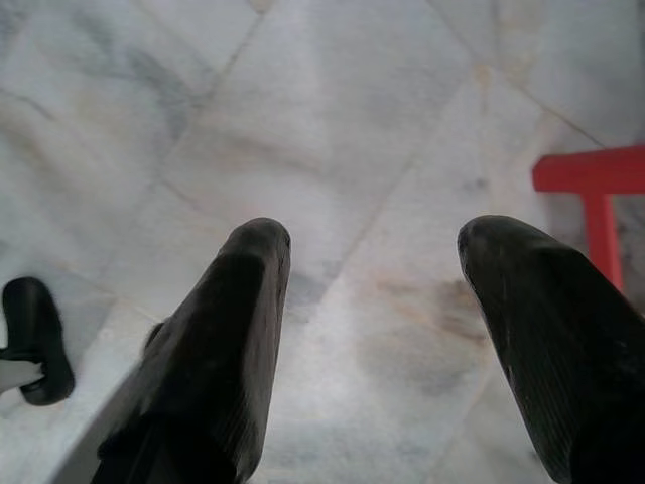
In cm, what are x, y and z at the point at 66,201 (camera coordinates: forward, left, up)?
(61.8, 39.2, 5.5)

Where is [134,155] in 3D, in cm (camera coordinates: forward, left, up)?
(62.6, 29.1, 12.6)

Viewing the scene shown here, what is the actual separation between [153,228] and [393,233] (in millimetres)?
380

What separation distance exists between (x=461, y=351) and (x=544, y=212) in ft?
0.910

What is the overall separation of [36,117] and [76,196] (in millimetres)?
131

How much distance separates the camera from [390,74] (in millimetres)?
659

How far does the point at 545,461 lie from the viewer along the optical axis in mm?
68

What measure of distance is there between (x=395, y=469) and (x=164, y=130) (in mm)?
658

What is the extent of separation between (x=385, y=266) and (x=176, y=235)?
0.336m

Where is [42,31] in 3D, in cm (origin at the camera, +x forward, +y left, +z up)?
(61.1, 42.2, 30.9)

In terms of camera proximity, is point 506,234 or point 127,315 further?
point 127,315

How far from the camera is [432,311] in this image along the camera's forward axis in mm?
674

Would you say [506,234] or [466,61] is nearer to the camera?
[506,234]

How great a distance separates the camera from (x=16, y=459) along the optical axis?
621 millimetres

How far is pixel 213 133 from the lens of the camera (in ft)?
2.090

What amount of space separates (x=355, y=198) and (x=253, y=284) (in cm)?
59.9

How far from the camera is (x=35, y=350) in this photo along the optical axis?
59.3cm

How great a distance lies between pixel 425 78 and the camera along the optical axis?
0.666 metres

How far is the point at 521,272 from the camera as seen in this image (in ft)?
0.241

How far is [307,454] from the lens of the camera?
65.1 centimetres
